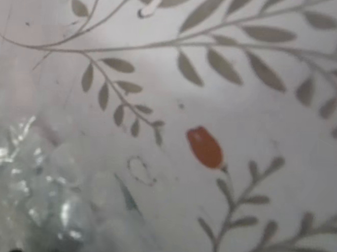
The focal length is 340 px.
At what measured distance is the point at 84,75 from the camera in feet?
0.320

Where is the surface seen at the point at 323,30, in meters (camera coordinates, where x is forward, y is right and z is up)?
(0.081, 0.028, 0.018)

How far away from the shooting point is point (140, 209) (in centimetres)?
9.8

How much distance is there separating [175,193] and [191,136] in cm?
1.4

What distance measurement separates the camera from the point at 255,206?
8.9cm

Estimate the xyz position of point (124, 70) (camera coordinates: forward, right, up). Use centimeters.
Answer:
(9.4, -1.2, 1.4)

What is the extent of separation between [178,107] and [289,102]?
0.073ft

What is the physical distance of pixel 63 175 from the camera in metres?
0.100

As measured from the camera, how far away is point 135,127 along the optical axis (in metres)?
0.095

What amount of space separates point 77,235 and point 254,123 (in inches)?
2.14

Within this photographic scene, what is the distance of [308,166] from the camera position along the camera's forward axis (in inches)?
3.34

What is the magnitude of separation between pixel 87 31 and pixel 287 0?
0.047m

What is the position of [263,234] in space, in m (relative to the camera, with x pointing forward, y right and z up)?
(0.089, 0.018, -0.021)

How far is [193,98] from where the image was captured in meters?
0.090

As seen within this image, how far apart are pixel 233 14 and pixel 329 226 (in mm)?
44

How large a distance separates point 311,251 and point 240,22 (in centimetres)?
4.6

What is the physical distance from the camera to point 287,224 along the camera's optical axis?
8.7 centimetres

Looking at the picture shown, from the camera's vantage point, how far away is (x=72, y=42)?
0.098m
